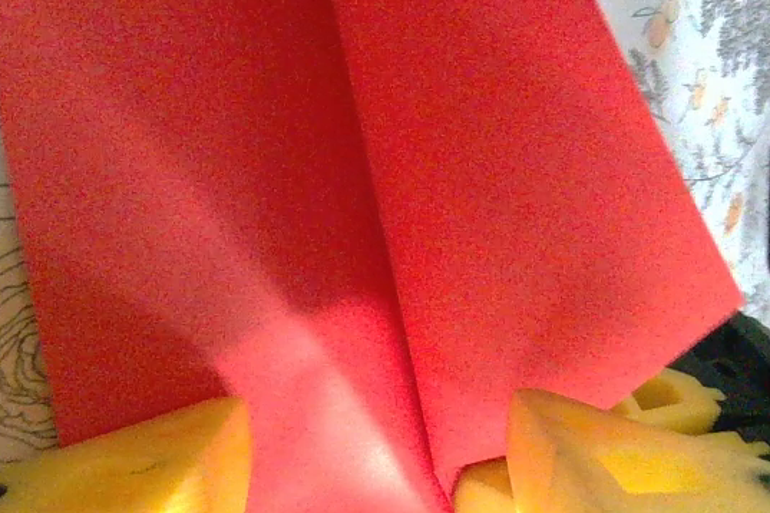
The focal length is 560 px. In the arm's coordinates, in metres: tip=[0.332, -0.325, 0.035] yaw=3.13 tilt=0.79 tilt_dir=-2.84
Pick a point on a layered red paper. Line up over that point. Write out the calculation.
Layered red paper: pixel (307, 103)
Spot straight below the gripper: (327, 390)
Offset right in the picture ≈ -0.003 m
Offset up in the picture ≈ 0.052 m
Picture right, in the arm's axes = (cos(yaw), sin(yaw)) = (cos(3.13), sin(3.13)) = (-1.000, 0.012)
Picture up, in the arm's axes = (-sin(yaw), cos(yaw)) = (-0.012, -1.000)
Move = offset right * picture right + offset up * picture up = -0.003 * (-1.000, 0.012) + 0.052 * (-0.012, -1.000) = (0.002, -0.052) m
Goal = tip + move = (0.332, -0.325) + (0.002, -0.052) = (0.334, -0.377) m
Length of the move = sqrt(0.002^2 + (-0.052)^2) = 0.052 m
Lined up to begin with (within 0.02 m)? 0.052 >= 0.02, so no
